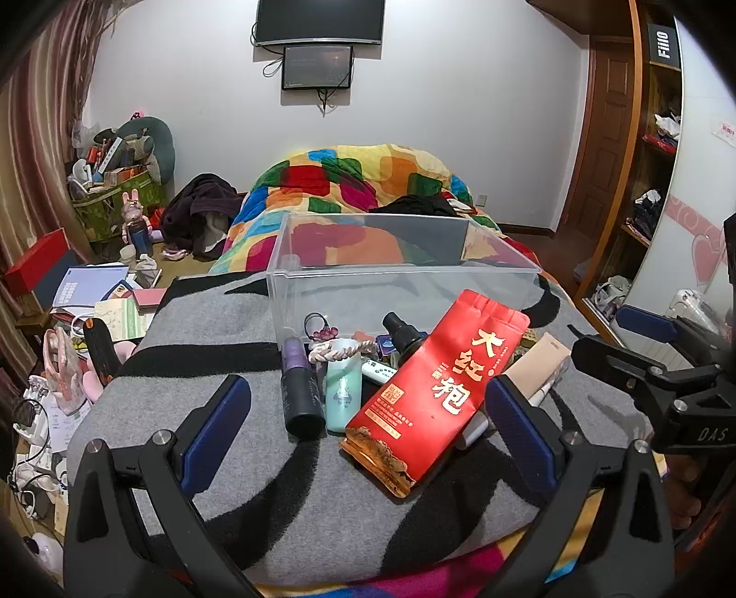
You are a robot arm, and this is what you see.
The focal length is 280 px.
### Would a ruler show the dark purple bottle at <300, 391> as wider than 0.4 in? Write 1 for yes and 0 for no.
1

